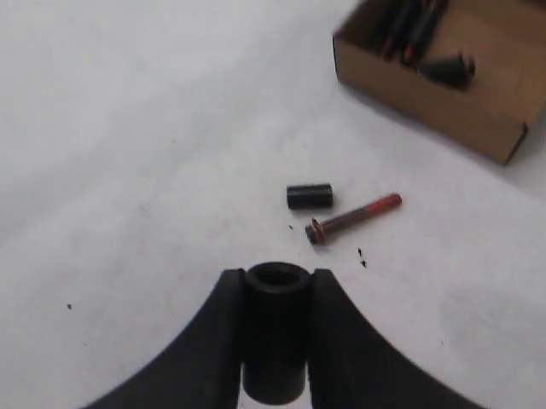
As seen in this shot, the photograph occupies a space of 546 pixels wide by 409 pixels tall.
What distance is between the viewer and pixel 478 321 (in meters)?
0.275

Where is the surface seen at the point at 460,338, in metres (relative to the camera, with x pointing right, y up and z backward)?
(0.118, -0.099, -0.272)

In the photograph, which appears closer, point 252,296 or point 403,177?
point 252,296

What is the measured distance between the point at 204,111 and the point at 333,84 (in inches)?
4.62

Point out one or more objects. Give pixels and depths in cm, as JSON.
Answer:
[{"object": "black sleeve", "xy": [275, 342], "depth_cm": 10.9}]

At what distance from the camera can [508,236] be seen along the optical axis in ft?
0.961

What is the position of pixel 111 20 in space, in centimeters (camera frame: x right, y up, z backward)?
(-17.6, 17.5, -44.3)

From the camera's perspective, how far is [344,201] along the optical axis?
322 millimetres

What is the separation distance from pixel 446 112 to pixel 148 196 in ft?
0.796

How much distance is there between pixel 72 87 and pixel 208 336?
40.2 cm

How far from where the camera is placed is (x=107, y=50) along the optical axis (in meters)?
0.426

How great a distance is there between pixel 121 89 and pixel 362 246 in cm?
27.1

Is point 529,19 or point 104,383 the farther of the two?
point 529,19

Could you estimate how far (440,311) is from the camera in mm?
281

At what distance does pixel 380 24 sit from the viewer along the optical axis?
35.4 centimetres

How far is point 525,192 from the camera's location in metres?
0.303

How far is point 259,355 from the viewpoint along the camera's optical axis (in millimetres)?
111

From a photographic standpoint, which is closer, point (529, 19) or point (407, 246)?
point (407, 246)
